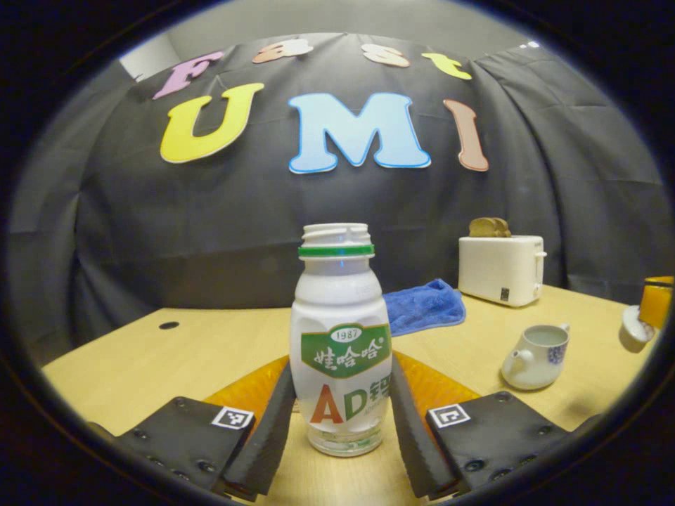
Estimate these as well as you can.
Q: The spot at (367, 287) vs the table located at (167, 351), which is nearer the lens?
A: The spot at (367, 287)
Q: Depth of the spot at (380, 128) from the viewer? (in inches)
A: 20.7 inches
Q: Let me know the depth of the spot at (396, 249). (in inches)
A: 22.6 inches
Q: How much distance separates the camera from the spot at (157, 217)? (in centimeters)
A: 50.5 centimeters
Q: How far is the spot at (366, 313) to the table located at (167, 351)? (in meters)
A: 0.435 meters
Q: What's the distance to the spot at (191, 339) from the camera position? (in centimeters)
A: 36.9 centimeters
